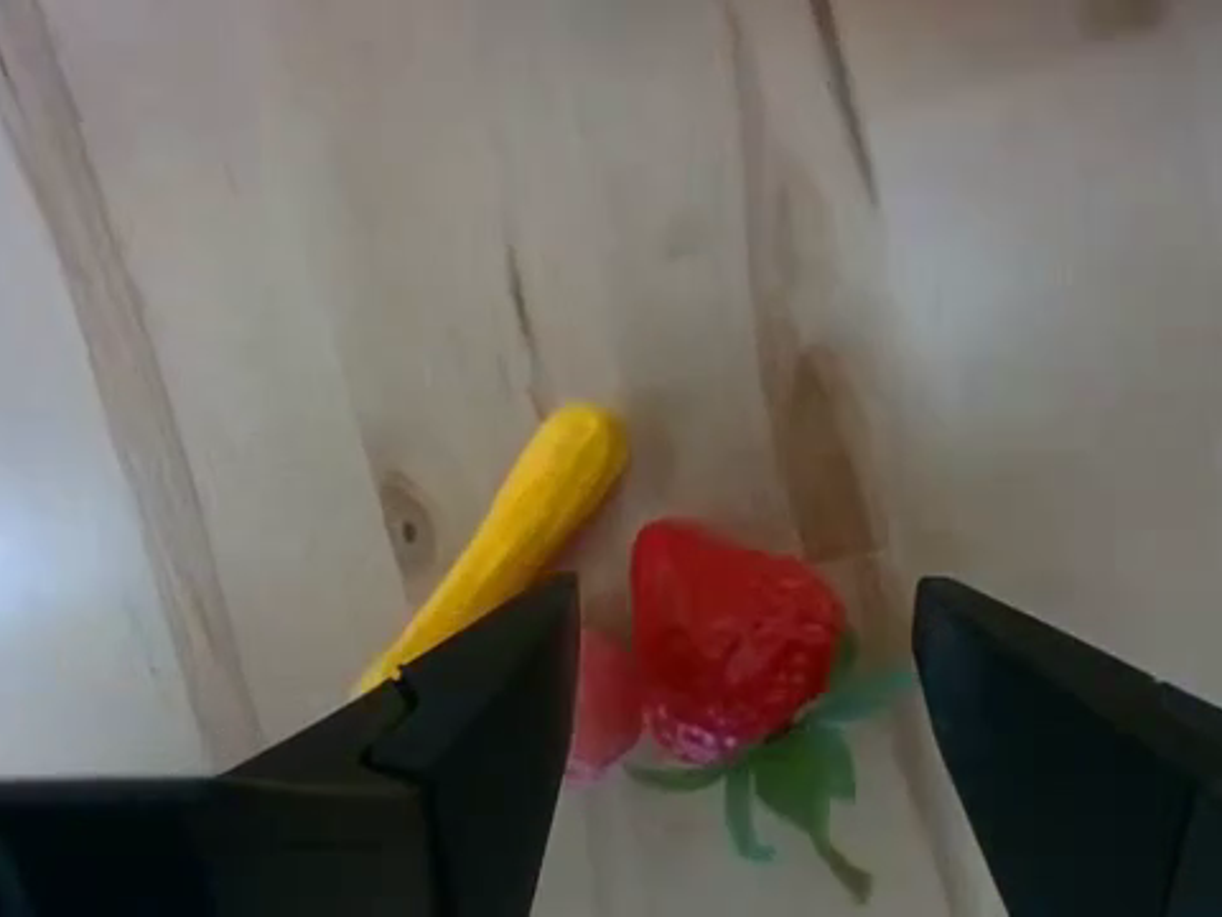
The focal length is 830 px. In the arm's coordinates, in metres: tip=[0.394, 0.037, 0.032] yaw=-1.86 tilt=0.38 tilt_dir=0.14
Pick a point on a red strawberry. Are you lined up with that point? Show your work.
Red strawberry: pixel (729, 635)
Where the gripper would land: (752, 604)
Gap right in the image: about -0.003 m
Gap up in the image: about -0.004 m
Image right, in the arm's axes = (cos(yaw), sin(yaw)) = (cos(-1.86), sin(-1.86)) = (-0.285, -0.958)
Image up, in the arm's axes = (-sin(yaw), cos(yaw)) = (0.958, -0.285)
Move = gap right * image right + gap up * image up = -0.003 * (-0.285, -0.958) + (-0.004) * (0.958, -0.285) = (-0.003, 0.004) m
New position = tip + move = (0.394, 0.037) + (-0.003, 0.004) = (0.391, 0.041) m
Distance to move = sqrt((-0.003)^2 + 0.004^2) = 0.005 m
Lined up (within 0.02 m)? 0.005 < 0.02, so yes
